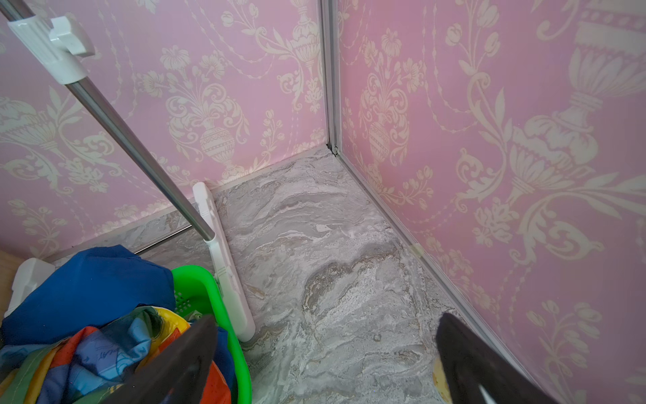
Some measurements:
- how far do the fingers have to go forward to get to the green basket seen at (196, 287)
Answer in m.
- 0.224 m
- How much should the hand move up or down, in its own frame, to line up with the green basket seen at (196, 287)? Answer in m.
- down by 0.217 m
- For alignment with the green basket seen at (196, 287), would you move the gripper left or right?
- left
